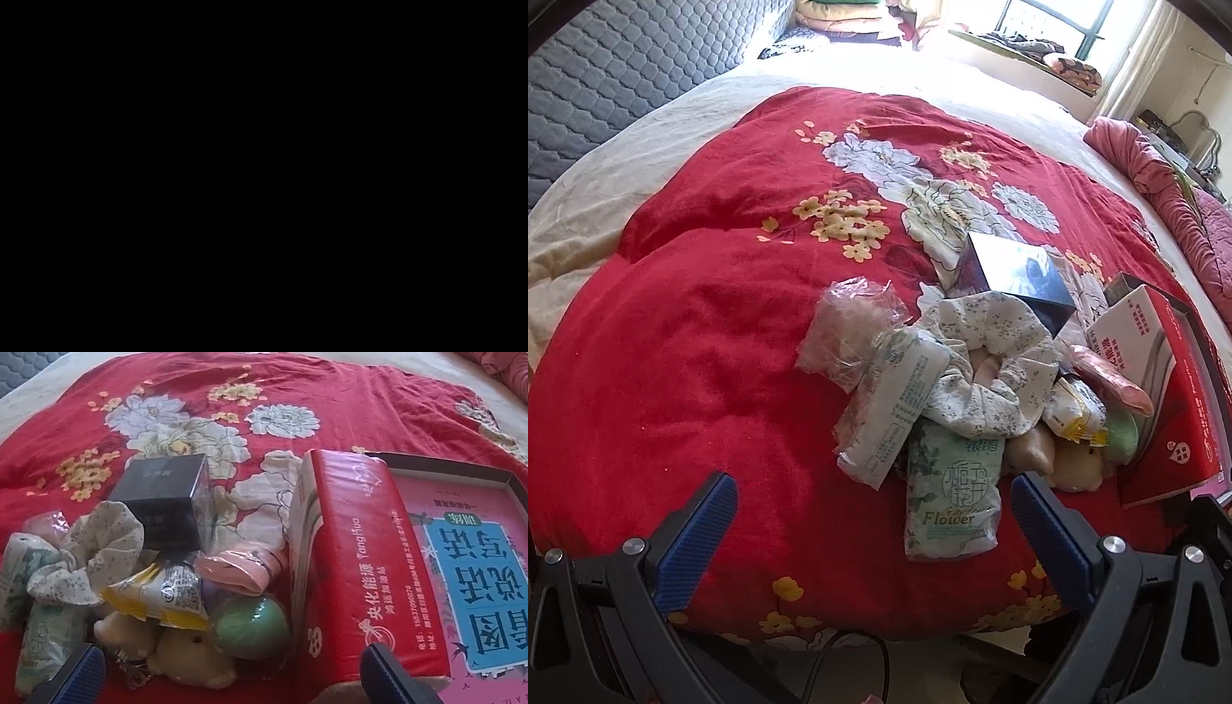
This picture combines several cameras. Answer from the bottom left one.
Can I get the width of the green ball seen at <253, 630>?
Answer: 5 centimeters
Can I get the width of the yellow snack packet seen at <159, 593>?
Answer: 6 centimeters
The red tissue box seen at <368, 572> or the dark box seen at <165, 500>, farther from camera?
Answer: the dark box
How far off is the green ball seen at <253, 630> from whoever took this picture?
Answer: 20 centimeters
